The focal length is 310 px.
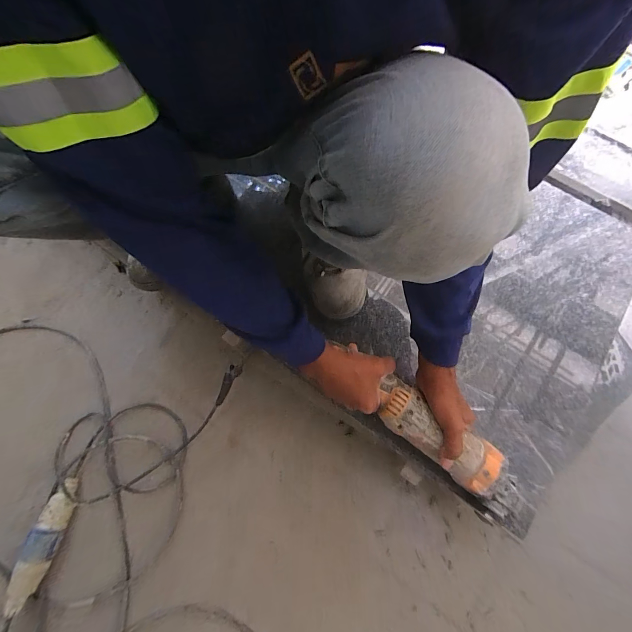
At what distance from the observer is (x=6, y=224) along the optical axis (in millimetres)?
291

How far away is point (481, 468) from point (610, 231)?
56.2 cm

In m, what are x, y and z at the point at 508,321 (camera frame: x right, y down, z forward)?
(0.355, 0.010, 0.560)

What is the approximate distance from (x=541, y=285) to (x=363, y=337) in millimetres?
358

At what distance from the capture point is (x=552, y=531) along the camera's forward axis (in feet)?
1.936

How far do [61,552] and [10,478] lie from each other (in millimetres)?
261

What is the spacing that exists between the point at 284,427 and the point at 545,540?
54.0 cm

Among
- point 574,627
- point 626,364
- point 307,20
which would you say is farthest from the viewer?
point 626,364

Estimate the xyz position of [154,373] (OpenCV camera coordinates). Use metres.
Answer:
(-0.347, 0.123, 0.690)

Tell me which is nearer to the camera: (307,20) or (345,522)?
(307,20)

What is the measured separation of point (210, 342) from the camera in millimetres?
702

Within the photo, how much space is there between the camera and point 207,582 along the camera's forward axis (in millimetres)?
565

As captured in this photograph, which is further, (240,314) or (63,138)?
(240,314)

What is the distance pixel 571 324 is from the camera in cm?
55.9

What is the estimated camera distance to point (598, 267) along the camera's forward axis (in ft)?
1.935

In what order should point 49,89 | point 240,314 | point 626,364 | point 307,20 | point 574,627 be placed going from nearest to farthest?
point 49,89 → point 307,20 → point 240,314 → point 574,627 → point 626,364

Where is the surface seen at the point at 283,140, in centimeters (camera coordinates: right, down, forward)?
(-3.1, -17.2, 30.1)

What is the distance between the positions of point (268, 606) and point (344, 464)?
0.845ft

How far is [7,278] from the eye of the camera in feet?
2.370

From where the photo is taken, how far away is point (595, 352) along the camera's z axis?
544mm

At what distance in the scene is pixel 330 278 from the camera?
53.3cm

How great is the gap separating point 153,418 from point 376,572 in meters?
0.515
